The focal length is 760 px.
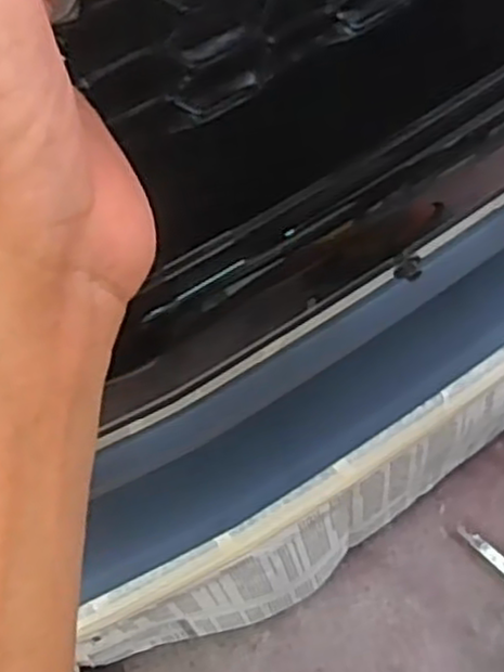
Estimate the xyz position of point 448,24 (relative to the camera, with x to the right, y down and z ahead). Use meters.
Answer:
(0.088, -0.135, 0.358)

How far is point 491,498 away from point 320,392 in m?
0.298

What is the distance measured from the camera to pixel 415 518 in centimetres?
71.6

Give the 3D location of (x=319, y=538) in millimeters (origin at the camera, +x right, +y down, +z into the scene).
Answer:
(53, 160, 580)

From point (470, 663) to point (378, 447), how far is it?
0.254 m

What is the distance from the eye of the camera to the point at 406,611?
670 millimetres

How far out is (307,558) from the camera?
588 mm

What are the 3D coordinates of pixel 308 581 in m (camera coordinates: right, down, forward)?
(0.048, 0.211, 0.628)

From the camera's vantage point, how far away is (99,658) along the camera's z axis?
61.5 centimetres

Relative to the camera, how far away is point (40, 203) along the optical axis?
135 mm

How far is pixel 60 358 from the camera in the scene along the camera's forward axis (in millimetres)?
151

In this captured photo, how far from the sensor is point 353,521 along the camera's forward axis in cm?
61.8

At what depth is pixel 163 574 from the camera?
1.682 feet

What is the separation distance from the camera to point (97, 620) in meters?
0.507

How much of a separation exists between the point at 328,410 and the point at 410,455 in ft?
0.322
